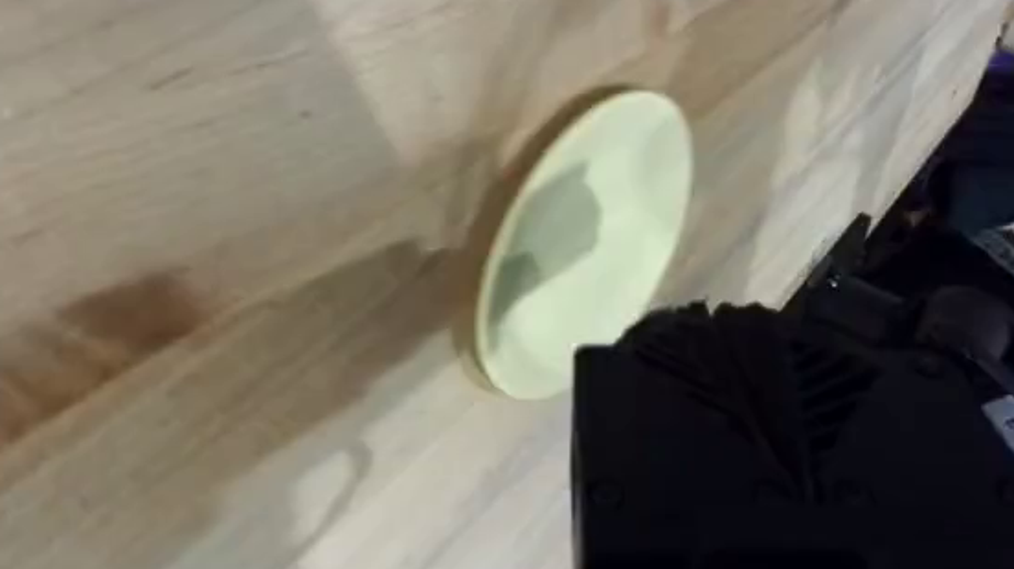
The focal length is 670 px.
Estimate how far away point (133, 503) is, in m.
0.143
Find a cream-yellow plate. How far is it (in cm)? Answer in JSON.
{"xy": [585, 246], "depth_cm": 23.9}
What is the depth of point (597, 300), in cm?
26.4
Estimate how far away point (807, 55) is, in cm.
33.8
